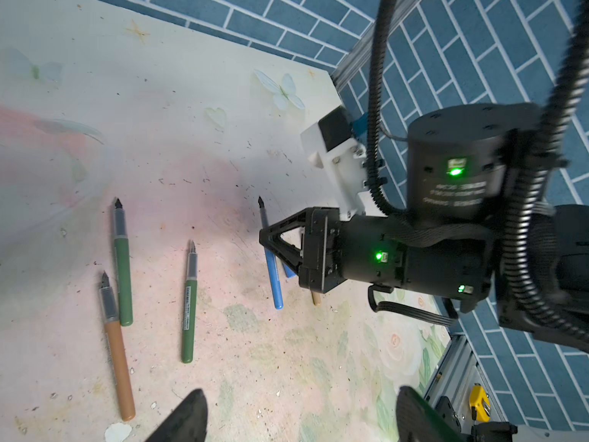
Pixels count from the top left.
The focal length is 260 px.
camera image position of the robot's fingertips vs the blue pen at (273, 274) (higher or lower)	Lower.
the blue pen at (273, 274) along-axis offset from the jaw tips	19cm.
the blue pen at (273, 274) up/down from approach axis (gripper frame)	7cm down.
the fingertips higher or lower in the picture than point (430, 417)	Higher.
